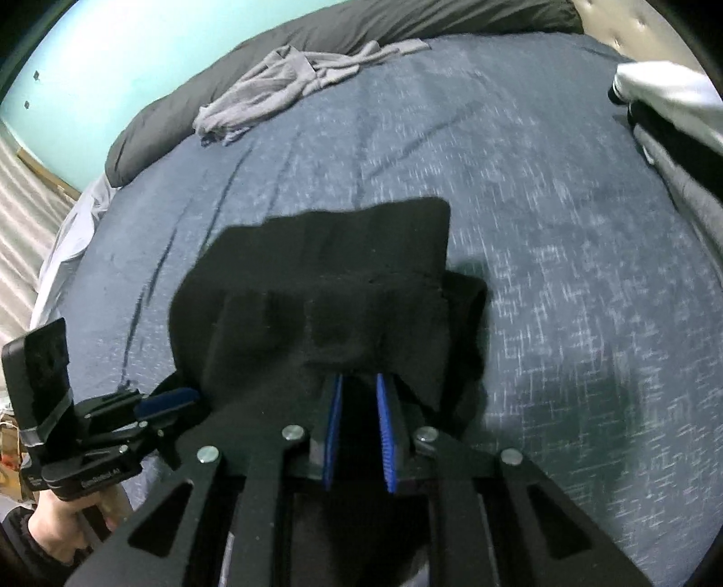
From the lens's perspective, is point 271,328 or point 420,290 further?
point 271,328

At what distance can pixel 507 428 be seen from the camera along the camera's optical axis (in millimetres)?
135

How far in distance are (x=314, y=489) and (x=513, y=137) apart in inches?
12.89

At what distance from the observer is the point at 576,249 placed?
15.7cm

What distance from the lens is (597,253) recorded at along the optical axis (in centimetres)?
14.9

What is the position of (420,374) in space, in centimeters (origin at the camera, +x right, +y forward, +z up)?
(2.5, 12.6, -2.8)

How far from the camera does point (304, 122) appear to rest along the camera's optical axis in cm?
38.5

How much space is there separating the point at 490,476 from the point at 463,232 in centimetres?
17.8

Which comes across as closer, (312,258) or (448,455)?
(448,455)

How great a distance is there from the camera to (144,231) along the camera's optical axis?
1.462ft

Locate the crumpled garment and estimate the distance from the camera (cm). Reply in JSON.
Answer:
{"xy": [289, 86], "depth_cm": 44.2}

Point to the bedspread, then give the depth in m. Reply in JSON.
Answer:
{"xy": [564, 270], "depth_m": 0.157}

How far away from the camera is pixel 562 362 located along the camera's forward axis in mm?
137

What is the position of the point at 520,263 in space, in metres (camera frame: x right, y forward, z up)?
(0.107, 0.172, 0.035)

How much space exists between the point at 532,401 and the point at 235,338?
0.18m

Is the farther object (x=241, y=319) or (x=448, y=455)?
(x=241, y=319)

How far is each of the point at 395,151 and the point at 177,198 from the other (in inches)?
17.75

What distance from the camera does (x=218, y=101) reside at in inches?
16.80

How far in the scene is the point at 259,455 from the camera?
0.229 feet
